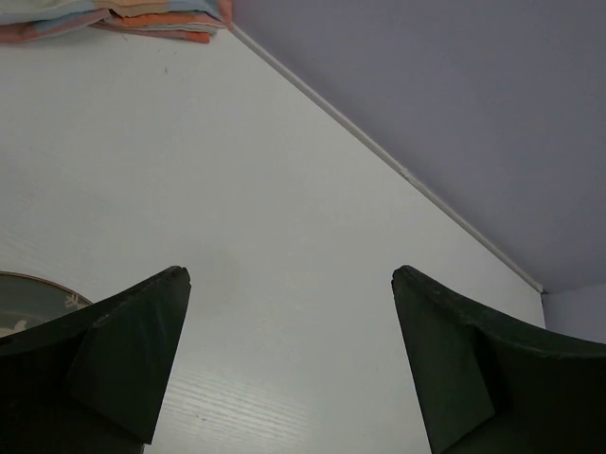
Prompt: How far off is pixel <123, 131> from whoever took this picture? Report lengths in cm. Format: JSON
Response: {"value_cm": 35.8}

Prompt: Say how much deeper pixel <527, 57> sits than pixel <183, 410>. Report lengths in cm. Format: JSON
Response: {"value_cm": 18.6}

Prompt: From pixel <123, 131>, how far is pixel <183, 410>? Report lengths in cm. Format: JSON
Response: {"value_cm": 26.3}

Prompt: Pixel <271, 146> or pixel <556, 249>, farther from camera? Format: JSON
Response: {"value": "pixel <556, 249>"}

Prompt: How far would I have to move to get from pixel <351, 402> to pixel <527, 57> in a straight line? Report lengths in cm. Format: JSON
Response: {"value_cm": 49.8}

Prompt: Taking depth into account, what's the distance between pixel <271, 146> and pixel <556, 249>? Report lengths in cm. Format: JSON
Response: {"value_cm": 67.4}

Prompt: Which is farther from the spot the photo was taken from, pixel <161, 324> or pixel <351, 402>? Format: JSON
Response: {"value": "pixel <351, 402>"}

